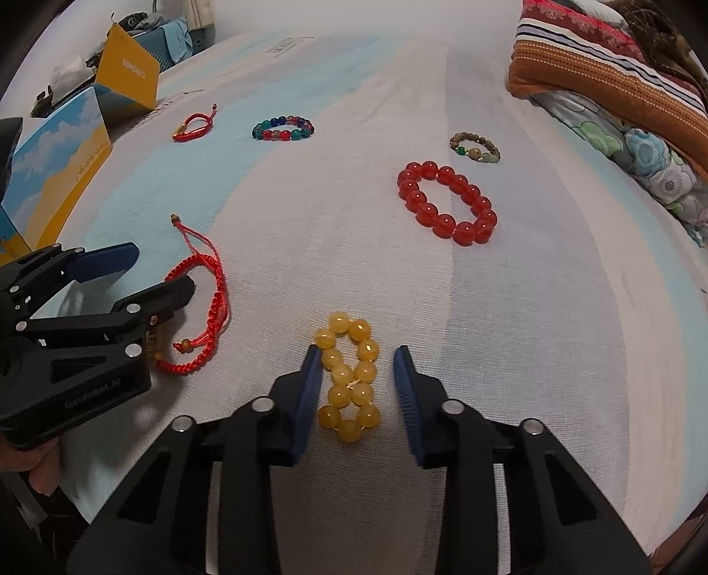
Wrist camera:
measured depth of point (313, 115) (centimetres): 26.1
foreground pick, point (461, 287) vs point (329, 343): point (329, 343)
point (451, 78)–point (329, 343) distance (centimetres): 67.9
